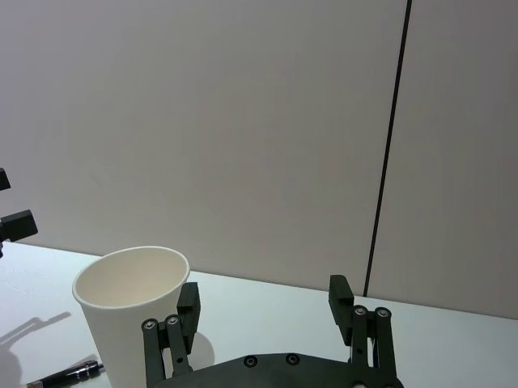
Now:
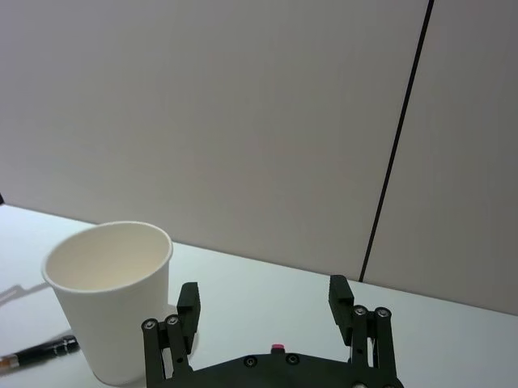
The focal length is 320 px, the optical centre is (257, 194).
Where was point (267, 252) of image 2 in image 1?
[273, 273]
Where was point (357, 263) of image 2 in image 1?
[360, 278]
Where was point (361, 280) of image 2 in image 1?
[365, 295]
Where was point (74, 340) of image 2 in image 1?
[96, 365]
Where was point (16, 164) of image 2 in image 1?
[32, 204]
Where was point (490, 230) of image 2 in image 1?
[478, 237]
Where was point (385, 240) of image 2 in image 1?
[384, 254]
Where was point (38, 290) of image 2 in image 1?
[57, 321]
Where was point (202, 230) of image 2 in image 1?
[211, 256]
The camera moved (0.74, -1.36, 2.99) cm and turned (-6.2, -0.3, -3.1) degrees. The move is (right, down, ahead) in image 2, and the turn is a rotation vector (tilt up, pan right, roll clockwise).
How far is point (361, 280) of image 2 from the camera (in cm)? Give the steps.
Match in image 1: (365, 295)
Lens distortion: small
Corrected for the turn = (365, 295) rotated by (6.2, 0.3, 3.1) degrees = (359, 264)
Parallax in y = 264 − 280 = -16 px
Pixels from centre = 264 − 194 = 70 px
Depth = (focal length × move down − pixels from centre × move ahead) ÷ parallax = (320 × (-1.36) − 70 × 2.99) ÷ (-16) = (-435.2 − 209.3) ÷ (-16) = -644.5 ÷ (-16) = 40.3 cm
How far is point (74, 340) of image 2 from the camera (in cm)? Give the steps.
Match in image 1: (96, 365)
Lens distortion: small
Corrected for the turn = (96, 365) rotated by (6.2, 0.3, 3.1) degrees = (98, 314)
Parallax in y = 314 − 340 = -26 px
Pixels from centre = 314 − 194 = 120 px
Depth = (focal length × move down − pixels from centre × move ahead) ÷ parallax = (320 × (-1.36) − 120 × 2.99) ÷ (-26) = (-435.2 − 358.8) ÷ (-26) = -794 ÷ (-26) = 30.5 cm
